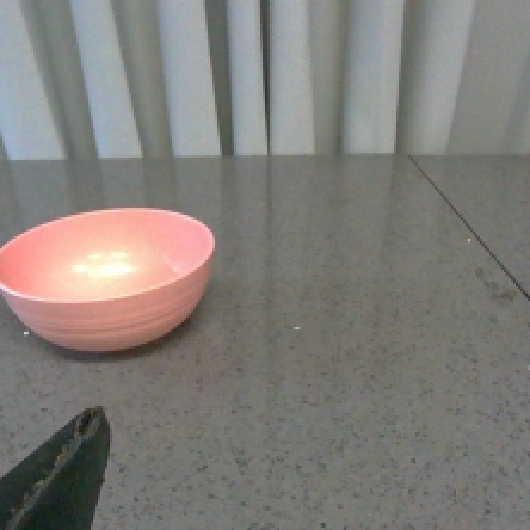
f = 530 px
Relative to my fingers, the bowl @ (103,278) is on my left.
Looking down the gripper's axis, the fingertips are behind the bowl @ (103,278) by 26.9 centimeters.
